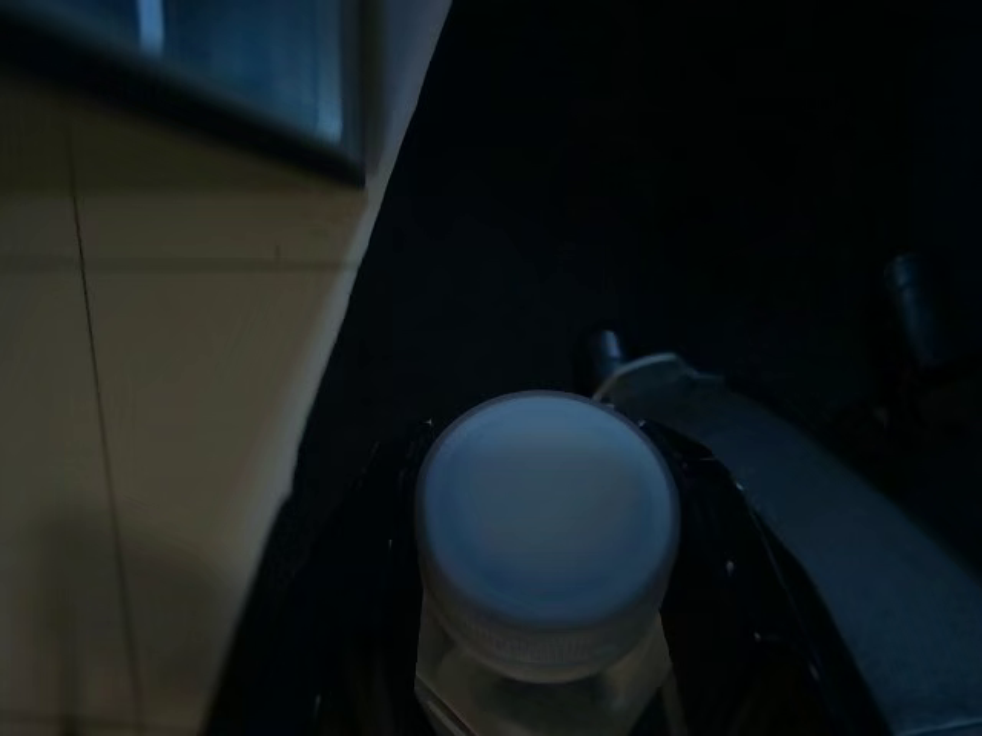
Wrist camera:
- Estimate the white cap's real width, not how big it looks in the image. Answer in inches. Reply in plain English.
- Roughly 1.3 inches.
